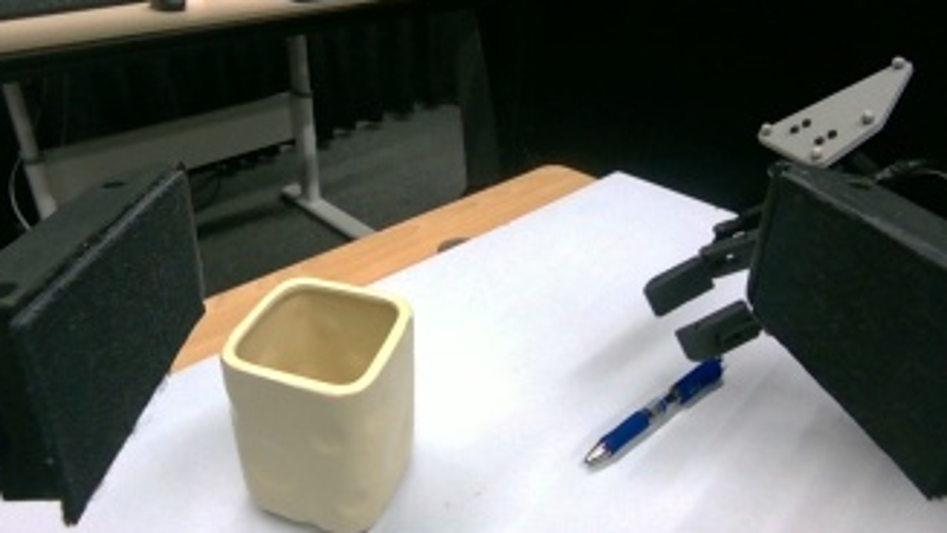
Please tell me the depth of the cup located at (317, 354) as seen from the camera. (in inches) 14.8
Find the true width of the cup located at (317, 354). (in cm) 9.2
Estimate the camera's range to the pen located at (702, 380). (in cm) 42.6
